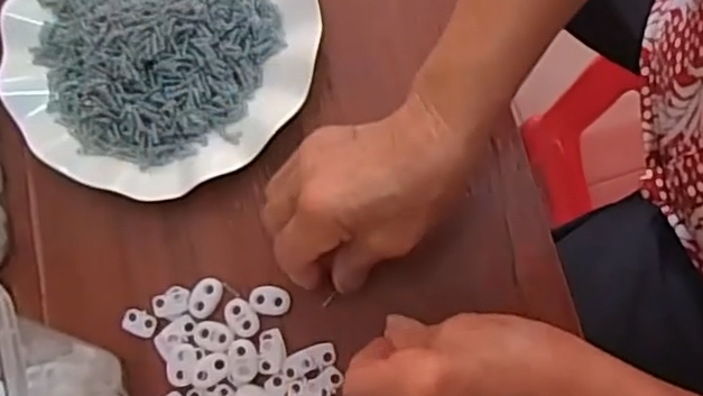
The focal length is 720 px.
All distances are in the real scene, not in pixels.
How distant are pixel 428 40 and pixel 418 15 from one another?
1.8 centimetres

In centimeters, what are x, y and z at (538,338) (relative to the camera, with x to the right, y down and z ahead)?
(8.5, 6.4, 32.3)

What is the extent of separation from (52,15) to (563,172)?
57.5 cm

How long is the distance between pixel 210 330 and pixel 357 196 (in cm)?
13.5

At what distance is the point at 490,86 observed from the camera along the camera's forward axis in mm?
330

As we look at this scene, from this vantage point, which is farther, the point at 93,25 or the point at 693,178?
the point at 93,25

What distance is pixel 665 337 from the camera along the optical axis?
1.332ft

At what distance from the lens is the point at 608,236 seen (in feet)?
1.43

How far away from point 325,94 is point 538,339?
0.20m

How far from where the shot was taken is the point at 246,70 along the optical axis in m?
0.43

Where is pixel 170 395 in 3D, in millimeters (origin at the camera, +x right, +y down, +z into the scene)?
(-97, 107, 415)

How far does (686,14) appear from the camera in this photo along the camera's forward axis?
0.34 metres

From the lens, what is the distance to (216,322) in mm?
418

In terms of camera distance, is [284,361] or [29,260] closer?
[284,361]

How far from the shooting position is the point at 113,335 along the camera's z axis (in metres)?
0.43

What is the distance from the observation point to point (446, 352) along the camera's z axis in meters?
0.32

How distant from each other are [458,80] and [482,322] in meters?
0.11

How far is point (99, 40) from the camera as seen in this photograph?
413 mm

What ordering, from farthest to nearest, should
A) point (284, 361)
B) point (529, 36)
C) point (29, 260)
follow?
point (29, 260)
point (284, 361)
point (529, 36)

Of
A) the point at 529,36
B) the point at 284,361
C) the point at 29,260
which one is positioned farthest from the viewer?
the point at 29,260

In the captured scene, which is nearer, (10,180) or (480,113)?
(480,113)

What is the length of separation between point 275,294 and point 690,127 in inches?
9.44

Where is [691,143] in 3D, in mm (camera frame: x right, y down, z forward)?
(165, -26, 333)
